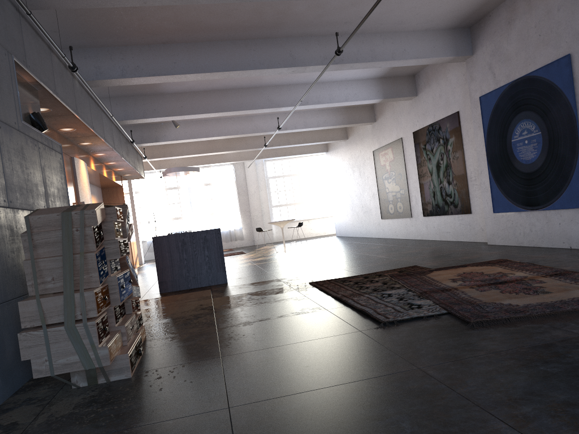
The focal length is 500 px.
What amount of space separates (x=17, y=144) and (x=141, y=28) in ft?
12.1

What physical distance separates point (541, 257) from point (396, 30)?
15.1ft

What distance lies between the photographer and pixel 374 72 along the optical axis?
11.2 m

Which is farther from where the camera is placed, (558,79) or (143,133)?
(143,133)

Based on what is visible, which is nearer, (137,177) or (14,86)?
(14,86)

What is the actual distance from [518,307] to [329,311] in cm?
178

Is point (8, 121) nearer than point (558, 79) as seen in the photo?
Yes

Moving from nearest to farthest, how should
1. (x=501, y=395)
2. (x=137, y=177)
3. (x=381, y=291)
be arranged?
(x=501, y=395), (x=381, y=291), (x=137, y=177)

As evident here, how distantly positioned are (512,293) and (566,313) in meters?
0.85

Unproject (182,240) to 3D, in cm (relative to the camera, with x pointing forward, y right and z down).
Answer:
(852, -218, 21)

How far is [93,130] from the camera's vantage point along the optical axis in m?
7.72

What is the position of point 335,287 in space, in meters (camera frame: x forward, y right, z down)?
(6.34, 0.31, 0.76)

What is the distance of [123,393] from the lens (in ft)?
10.4

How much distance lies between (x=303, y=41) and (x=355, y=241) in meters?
8.09

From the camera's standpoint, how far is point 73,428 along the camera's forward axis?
8.79ft

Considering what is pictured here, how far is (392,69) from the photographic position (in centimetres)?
1114

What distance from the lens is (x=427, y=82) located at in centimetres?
1135

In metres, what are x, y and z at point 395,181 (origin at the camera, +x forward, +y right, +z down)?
(13.91, 2.35, -1.30)

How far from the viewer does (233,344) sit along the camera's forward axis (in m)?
4.08

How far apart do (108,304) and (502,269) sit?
4382 mm

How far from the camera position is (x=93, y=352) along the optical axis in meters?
3.25

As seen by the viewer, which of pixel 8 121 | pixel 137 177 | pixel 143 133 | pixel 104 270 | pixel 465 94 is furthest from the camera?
pixel 137 177

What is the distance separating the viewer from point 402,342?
3.49 meters
